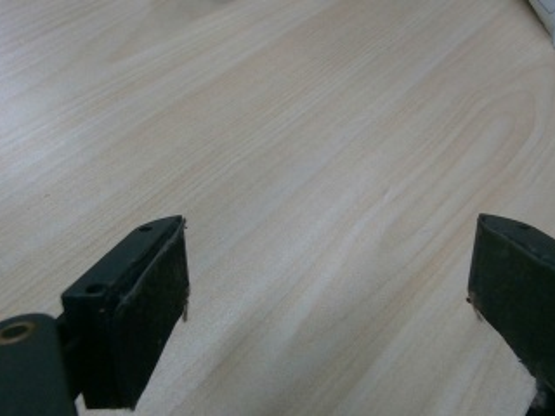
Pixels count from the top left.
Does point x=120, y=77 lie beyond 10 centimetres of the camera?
Yes.
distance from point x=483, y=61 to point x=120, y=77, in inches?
7.8 inches.
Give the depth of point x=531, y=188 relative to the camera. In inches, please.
6.2 inches.
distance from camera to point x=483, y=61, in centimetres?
20.5 centimetres.
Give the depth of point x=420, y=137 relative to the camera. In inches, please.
6.8 inches.
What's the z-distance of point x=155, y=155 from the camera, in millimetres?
170 millimetres.
